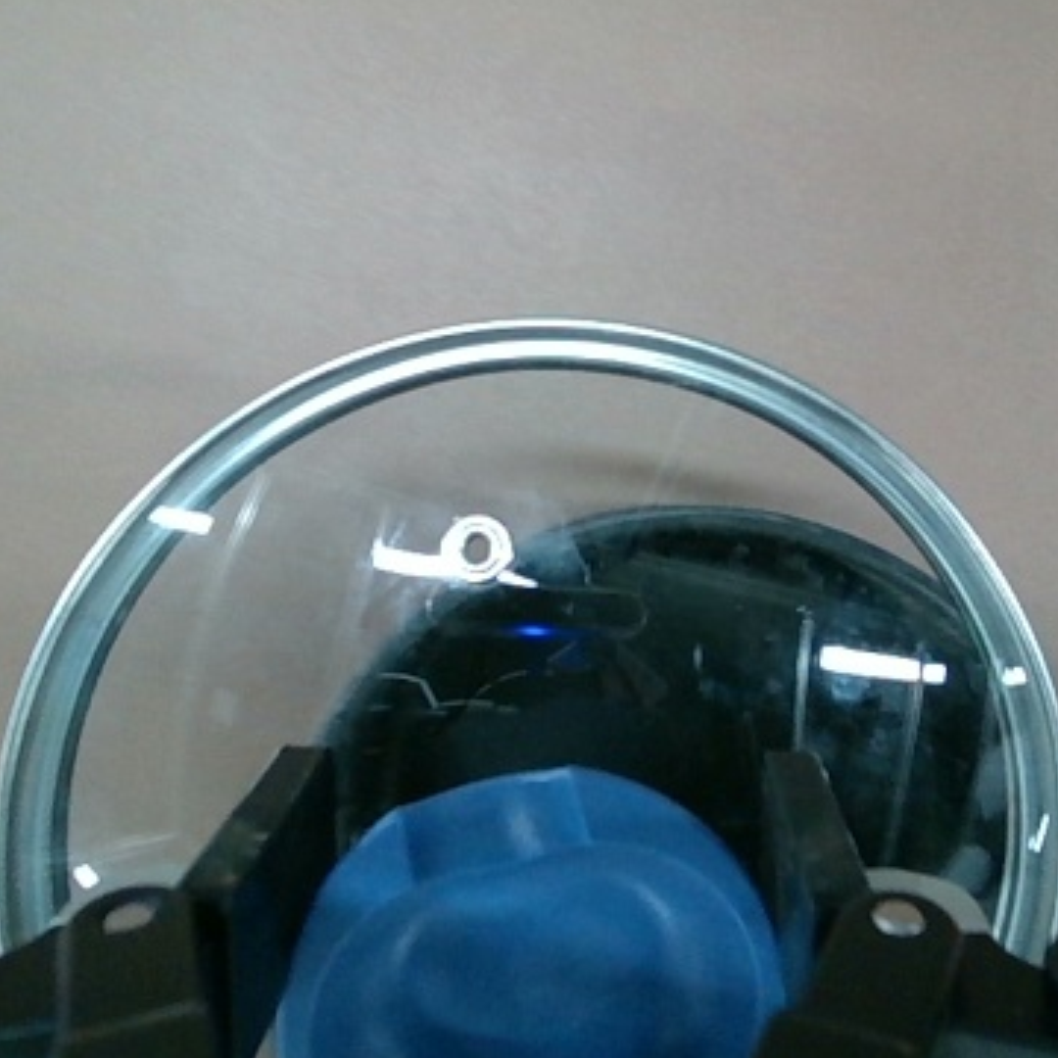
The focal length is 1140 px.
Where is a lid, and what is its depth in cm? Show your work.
Position in the image: (480, 551)
Endpoints: (44, 632), (1031, 641)
Size in the image = √((1031 − 44)² + (641 − 632)²) = 987 px
True size ≈ 16.0 cm
Distance from the camera = focal length × true size ÷ size in the image = 1140 × 16.0 ÷ 987 = 18.5 cm
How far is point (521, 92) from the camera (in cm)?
31.6
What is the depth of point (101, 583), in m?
0.181
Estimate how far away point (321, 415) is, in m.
0.185
